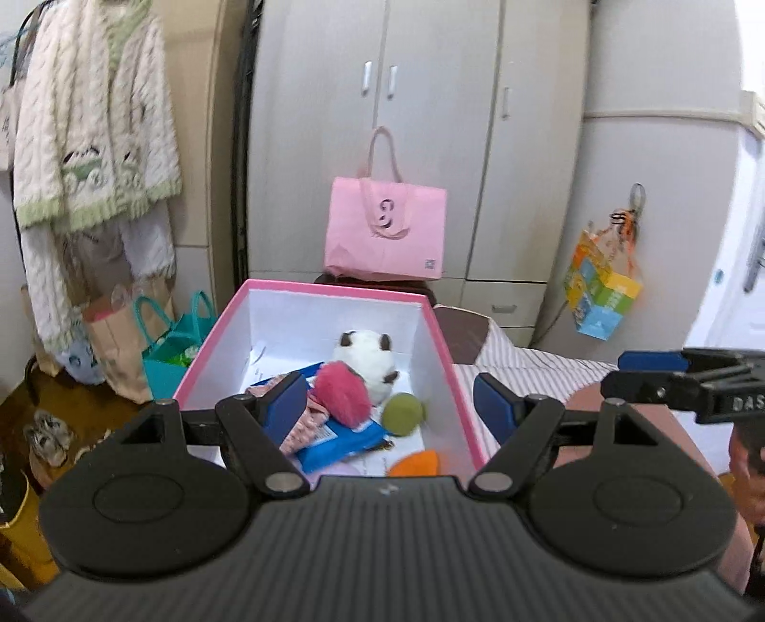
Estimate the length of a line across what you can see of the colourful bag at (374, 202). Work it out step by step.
Physical size ≈ 30.7 cm
Edge pixels: (330, 200), (445, 207)
Size in the image = √((445 − 330)² + (207 − 200)²) = 115 px
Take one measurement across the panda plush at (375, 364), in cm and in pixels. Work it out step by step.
Physical size ≈ 7.2 cm
Edge pixels: (346, 332), (393, 384)
Size in the image = √((393 − 346)² + (384 − 332)²) = 70 px
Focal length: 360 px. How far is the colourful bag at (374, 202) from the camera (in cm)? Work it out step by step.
Distance from the camera = focal length × physical size / size in the image = 360 × 30.7 / 115 = 96.1 cm
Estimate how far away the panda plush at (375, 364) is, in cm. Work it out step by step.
Distance from the camera = focal length × physical size / size in the image = 360 × 7.2 / 70 = 37.0 cm
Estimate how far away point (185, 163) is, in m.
0.94
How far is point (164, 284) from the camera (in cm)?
101.1
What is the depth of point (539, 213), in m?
1.08
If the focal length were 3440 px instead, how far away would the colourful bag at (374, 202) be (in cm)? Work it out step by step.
Distance from the camera = focal length × physical size / size in the image = 3440 × 30.7 / 115 = 918.3 cm
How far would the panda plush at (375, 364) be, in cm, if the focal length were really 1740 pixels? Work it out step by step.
Distance from the camera = focal length × physical size / size in the image = 1740 × 7.2 / 70 = 179.0 cm
